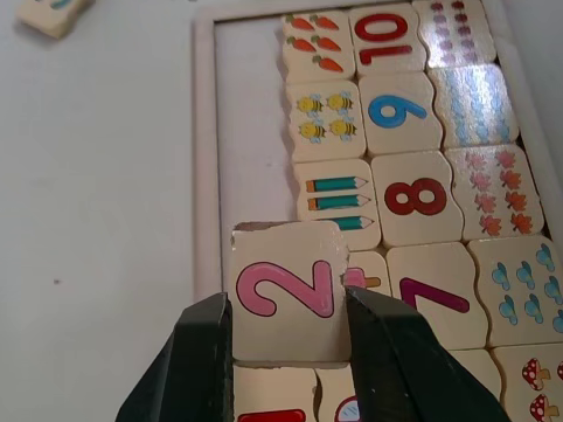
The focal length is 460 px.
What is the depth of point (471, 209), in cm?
16.0
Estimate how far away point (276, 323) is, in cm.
9.7
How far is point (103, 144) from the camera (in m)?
0.186
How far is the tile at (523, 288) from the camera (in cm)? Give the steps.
Real span ≈ 3.5 cm
Edge pixels: (514, 239), (534, 342)
Apparent span = √((534 - 514)² + (342 - 239)²) = 105 px
Depth = focal length × real span / apparent span = 460 × 3.5 / 105 = 15.3 cm
